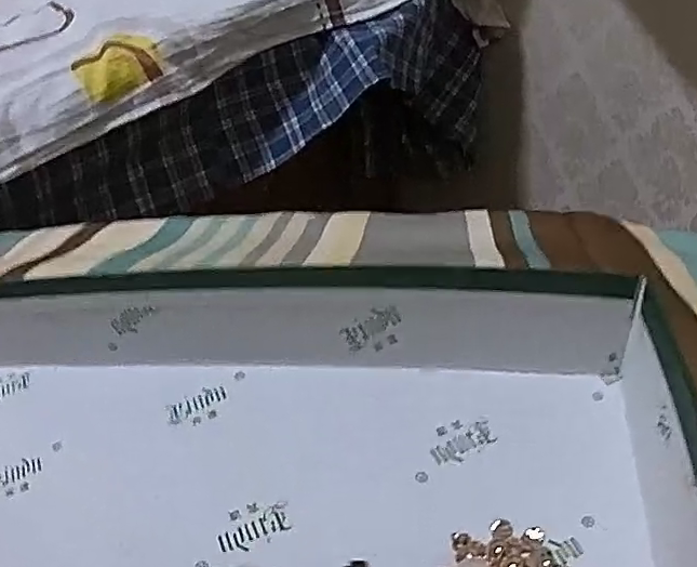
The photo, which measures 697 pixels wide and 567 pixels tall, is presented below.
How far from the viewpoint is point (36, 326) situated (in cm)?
20.1

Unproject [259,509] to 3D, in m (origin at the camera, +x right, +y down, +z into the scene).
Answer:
(-0.022, 0.056, 0.157)

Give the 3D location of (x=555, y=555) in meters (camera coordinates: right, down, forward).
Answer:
(0.049, 0.060, 0.138)

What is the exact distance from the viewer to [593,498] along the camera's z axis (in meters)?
0.153

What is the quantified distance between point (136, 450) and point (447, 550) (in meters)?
0.091

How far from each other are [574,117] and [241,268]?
698 mm

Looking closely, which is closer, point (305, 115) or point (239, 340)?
point (239, 340)

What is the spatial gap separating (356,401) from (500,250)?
110 millimetres

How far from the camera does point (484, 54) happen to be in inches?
33.20

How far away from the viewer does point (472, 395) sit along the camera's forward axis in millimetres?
184

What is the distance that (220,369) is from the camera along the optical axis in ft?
0.653

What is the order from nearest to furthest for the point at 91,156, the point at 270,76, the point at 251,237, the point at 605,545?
the point at 605,545 < the point at 251,237 < the point at 91,156 < the point at 270,76

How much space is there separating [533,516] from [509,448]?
22 millimetres

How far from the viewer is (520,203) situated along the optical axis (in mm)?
922

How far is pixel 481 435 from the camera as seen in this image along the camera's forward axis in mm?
172

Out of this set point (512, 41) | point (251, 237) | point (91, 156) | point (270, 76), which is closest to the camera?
point (251, 237)

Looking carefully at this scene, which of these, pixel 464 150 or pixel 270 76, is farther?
pixel 464 150

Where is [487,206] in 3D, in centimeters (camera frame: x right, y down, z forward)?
(20.8, -12.0, 97.7)

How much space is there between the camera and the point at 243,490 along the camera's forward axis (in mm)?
162

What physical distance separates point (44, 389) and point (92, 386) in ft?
0.058

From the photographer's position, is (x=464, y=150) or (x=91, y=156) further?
(x=464, y=150)

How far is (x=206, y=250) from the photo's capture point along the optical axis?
0.283 metres
